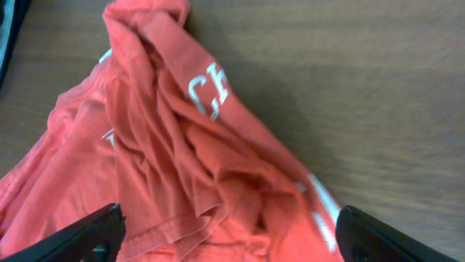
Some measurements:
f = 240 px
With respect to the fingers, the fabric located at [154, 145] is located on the left.
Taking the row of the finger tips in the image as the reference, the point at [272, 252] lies below it.
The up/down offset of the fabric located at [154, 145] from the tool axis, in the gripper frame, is 0.8 inches down.
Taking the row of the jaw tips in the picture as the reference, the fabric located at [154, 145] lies above it.
